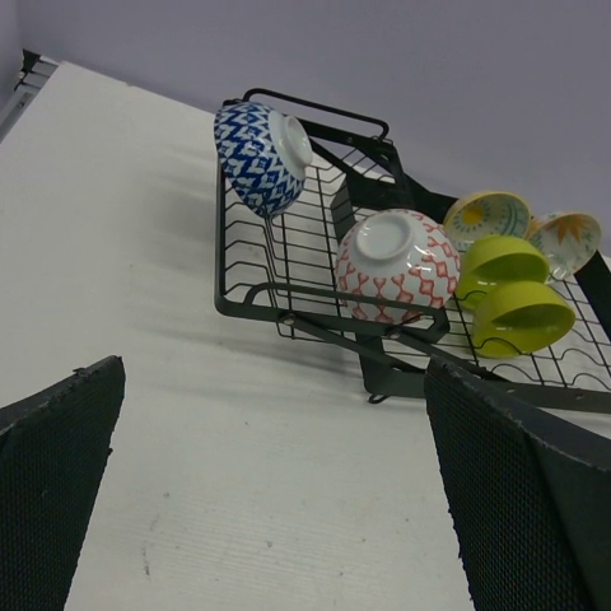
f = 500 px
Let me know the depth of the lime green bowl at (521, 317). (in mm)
575 mm

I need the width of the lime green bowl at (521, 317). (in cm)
10.5 cm

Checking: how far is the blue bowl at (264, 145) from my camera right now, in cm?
43.6 cm

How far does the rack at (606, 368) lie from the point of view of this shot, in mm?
643 mm

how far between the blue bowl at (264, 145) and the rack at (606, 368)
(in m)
0.530 m

